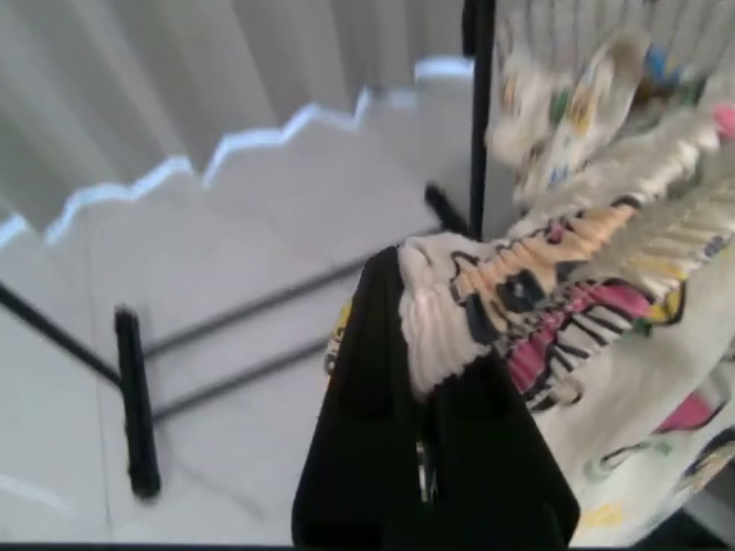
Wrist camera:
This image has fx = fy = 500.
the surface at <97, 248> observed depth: 116.4 cm.
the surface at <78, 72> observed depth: 102.2 cm.
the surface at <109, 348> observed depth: 100.5 cm.
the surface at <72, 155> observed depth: 115.4 cm.
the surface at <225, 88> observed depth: 119.1 cm.
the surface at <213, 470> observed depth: 83.2 cm.
